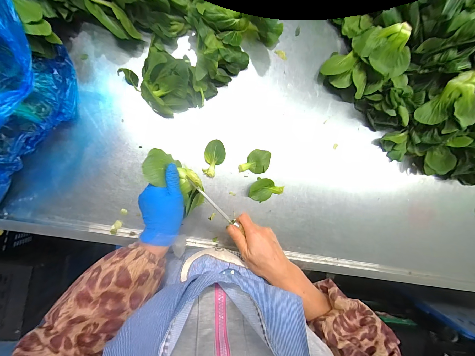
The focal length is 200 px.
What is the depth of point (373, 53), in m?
0.383
